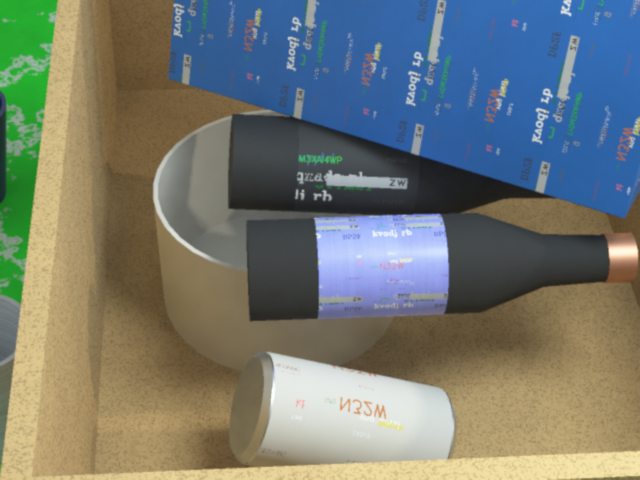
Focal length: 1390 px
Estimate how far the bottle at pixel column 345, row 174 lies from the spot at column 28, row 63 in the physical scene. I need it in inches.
17.2 in.
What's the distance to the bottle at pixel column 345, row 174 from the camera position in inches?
33.7 in.
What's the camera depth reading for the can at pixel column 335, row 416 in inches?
31.1 in.
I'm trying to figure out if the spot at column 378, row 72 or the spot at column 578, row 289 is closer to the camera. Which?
The spot at column 378, row 72.
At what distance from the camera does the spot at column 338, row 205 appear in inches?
34.2 in.
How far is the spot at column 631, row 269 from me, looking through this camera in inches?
32.6 in.
